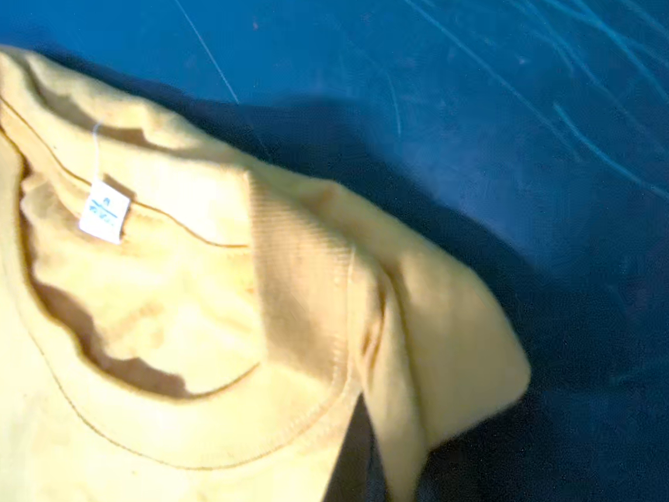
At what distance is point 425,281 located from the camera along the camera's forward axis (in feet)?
0.284

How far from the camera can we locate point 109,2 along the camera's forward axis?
0.132 meters

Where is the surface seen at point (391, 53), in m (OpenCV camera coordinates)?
(0.013, -0.043, 0.085)

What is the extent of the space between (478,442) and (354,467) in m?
0.038

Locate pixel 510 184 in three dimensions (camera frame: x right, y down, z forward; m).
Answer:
(0.038, -0.013, 0.079)

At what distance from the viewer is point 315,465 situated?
112mm

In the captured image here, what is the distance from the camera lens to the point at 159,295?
5.32 inches

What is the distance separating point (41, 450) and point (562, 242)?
0.201m

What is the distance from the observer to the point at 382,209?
0.095 m

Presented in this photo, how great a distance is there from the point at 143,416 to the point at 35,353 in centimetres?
6.1

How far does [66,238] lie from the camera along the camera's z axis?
0.502 ft

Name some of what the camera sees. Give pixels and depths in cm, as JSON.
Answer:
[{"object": "shirt", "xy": [157, 317], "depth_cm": 13.7}]

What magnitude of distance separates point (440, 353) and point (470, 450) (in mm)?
27

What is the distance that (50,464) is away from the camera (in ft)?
0.570

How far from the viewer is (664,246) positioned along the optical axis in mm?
66

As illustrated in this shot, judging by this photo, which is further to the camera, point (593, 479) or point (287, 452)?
point (287, 452)

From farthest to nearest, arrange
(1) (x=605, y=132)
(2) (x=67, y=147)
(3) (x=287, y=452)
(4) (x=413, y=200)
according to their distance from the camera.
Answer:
1. (2) (x=67, y=147)
2. (3) (x=287, y=452)
3. (4) (x=413, y=200)
4. (1) (x=605, y=132)
